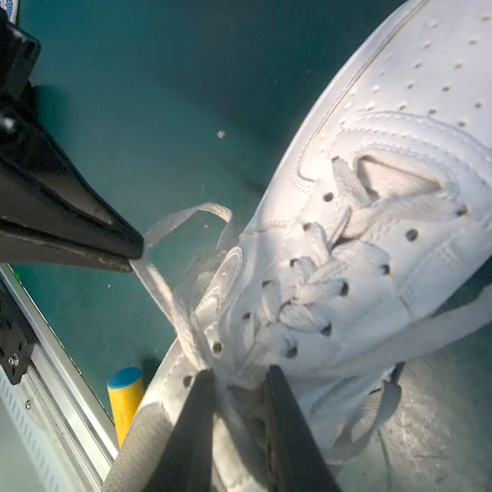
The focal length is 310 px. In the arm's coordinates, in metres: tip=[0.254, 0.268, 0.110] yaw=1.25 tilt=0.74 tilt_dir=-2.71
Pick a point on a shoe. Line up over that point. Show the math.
Shoe: pixel (427, 146)
Going straight down, the gripper lands at: (230, 383)
Error right in the image ~ 0.053 m
Error up in the image ~ 0.067 m
Image right, in the arm's axes = (cos(yaw), sin(yaw)) = (cos(1.25), sin(1.25)) = (0.315, 0.949)
Image up, in the arm's axes = (-sin(yaw), cos(yaw)) = (-0.949, 0.315)
Move = error right * image right + error up * image up = 0.053 * (0.315, 0.949) + 0.067 * (-0.949, 0.315) = (-0.047, 0.071) m
New position = tip + move = (0.254, 0.268) + (-0.047, 0.071) = (0.207, 0.339) m
Length of the move = sqrt((-0.047)**2 + 0.071**2) = 0.085 m
Already lined up (within 0.02 m)? 0.085 >= 0.02, so no
